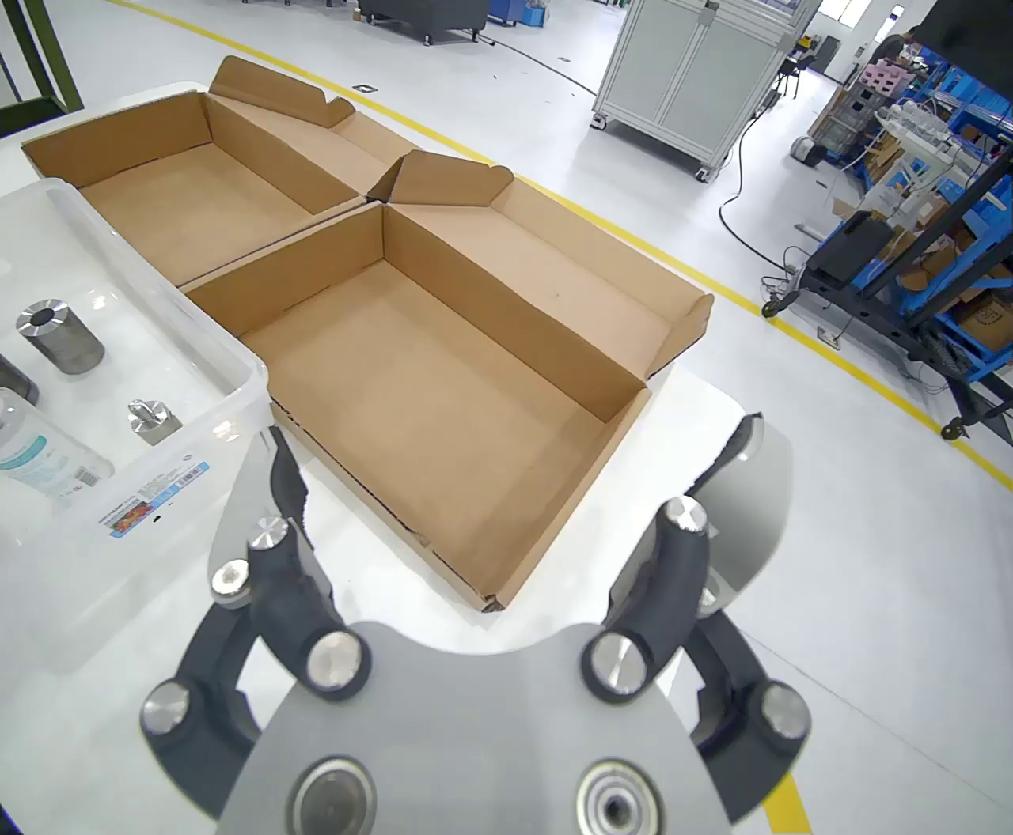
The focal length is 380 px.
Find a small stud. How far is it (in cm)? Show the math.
Location: (155, 421)
Opposite edges: (135, 432), (165, 406)
Apparent size = sqrt((165 - 135)**2 + (432 - 406)**2) = 40 px
Actual size ~ 2.5 cm
Depth = focal length * actual size / apparent size = 380 * 2.5 / 40 = 23.8 cm
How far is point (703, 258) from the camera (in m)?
1.784
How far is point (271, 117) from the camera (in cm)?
48.7
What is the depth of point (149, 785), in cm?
17.9
